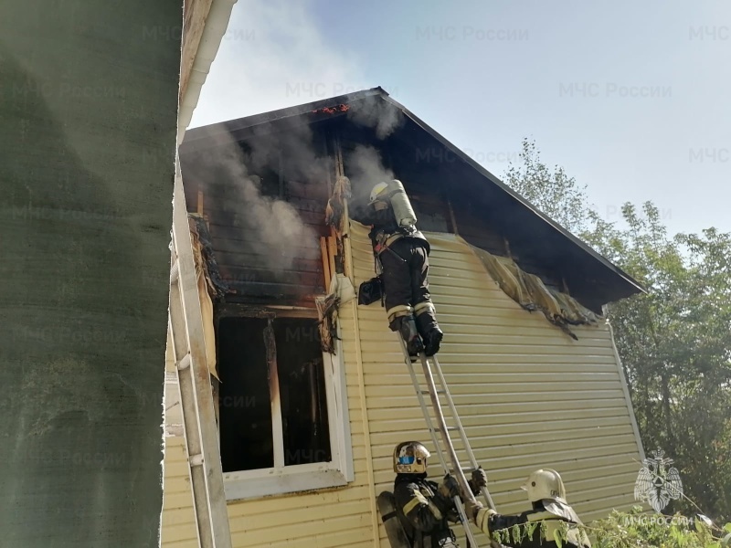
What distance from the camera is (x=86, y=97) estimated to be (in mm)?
1395

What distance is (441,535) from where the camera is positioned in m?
4.16

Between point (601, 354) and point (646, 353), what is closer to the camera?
point (601, 354)

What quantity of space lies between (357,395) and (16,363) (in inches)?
167

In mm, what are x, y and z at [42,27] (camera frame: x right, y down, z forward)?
(-922, -703, 1391)

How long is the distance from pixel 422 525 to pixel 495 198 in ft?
16.9

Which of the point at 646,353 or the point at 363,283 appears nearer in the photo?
the point at 363,283

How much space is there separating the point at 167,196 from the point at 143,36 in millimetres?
552

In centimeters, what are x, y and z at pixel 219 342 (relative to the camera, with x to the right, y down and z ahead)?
(-155, 73, 518)

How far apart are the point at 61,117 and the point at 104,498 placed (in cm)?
101

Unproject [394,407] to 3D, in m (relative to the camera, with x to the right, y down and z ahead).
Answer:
(0.32, 1.48, 5.37)

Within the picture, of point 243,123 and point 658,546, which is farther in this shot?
point 243,123

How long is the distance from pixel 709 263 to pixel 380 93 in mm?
20098

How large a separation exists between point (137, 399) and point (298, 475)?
3674 millimetres

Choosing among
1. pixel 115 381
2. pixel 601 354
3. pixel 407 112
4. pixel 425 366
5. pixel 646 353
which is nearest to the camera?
pixel 115 381

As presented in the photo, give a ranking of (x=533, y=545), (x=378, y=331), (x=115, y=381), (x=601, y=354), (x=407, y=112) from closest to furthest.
(x=115, y=381)
(x=533, y=545)
(x=378, y=331)
(x=407, y=112)
(x=601, y=354)

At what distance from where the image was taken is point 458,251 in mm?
7059

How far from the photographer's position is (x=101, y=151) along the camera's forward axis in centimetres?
137

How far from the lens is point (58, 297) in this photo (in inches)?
48.3

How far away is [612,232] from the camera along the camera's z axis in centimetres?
2409

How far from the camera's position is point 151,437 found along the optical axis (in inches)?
47.6

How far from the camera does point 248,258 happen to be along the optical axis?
5012 mm

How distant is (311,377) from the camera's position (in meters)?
5.33
